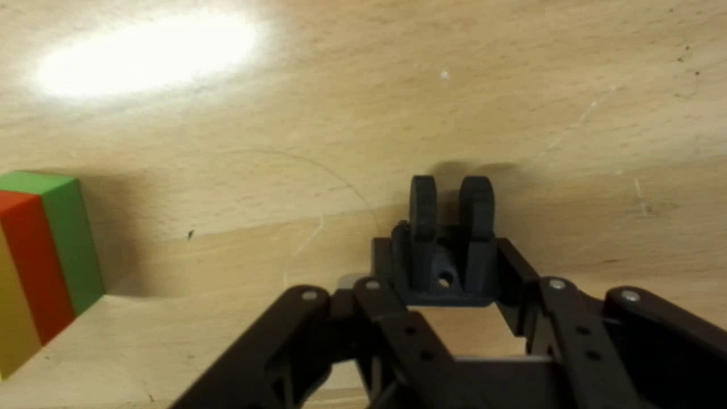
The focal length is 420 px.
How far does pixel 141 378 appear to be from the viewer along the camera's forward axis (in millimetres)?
235

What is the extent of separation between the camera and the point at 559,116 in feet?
0.490

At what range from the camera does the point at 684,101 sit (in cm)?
14.2

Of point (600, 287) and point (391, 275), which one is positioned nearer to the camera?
point (391, 275)

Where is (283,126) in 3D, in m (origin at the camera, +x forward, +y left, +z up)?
(0.164, 0.032, 0.032)

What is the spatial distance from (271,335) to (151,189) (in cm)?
11.6

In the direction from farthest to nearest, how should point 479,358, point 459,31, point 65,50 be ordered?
point 65,50
point 459,31
point 479,358

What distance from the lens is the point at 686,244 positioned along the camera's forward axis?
0.534 feet

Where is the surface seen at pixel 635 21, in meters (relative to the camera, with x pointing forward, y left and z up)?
(0.134, -0.087, 0.060)

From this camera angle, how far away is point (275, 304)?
0.376 feet

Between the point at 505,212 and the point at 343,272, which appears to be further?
the point at 343,272

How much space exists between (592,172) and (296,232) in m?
0.121

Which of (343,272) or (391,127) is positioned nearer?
(391,127)

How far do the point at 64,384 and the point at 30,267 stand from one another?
12.1 cm

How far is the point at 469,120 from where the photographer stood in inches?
6.06

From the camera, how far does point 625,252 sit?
0.548ft

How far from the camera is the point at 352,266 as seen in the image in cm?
18.7

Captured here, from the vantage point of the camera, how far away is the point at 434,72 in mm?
149

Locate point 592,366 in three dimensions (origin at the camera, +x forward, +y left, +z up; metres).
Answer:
(0.085, -0.046, -0.032)

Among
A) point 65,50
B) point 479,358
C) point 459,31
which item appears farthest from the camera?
point 65,50

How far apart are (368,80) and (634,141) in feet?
0.321

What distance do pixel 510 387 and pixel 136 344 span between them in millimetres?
209

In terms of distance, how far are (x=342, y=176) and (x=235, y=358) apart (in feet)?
0.300
